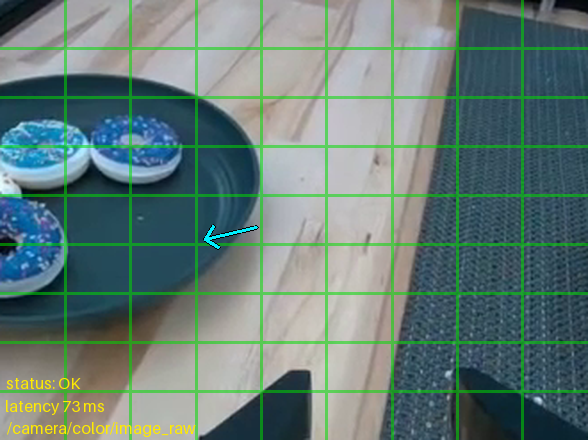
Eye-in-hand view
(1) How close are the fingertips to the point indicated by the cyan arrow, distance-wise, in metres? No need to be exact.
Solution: 0.20
